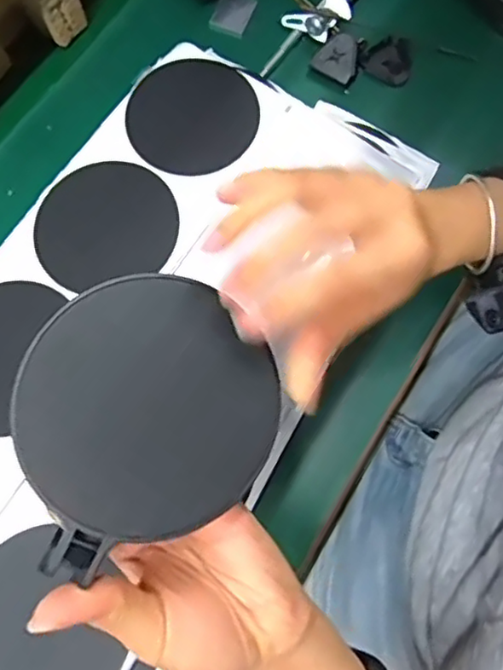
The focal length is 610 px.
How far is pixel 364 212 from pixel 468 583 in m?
0.286

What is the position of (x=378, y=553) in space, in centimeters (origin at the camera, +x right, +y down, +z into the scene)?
(10.0, 16.4, 49.8)

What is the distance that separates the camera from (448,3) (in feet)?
1.454

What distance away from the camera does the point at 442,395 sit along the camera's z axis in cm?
52.6

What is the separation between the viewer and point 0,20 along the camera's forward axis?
0.454m

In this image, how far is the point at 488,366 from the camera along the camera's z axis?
1.671 feet

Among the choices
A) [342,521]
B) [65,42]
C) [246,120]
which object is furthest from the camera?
[342,521]

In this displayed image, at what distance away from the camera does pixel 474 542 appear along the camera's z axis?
1.375ft

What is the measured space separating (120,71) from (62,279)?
0.578ft

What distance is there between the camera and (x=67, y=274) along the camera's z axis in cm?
41.8

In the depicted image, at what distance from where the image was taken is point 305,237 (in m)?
0.238

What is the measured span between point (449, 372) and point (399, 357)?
4.9cm

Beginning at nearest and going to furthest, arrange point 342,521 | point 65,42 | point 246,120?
1. point 246,120
2. point 65,42
3. point 342,521

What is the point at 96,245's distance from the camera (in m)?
0.422

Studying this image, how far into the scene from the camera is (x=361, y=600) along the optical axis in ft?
1.679

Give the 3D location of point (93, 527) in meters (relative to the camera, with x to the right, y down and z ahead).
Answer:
(-0.055, 0.066, 0.241)

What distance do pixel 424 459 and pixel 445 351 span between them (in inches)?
4.58

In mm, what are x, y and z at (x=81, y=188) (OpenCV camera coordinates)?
(-117, -103, 429)

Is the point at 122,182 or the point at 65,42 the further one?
the point at 65,42

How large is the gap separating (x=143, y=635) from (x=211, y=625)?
0.027 metres

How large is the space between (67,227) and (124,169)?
55 millimetres

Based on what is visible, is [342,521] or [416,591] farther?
[342,521]
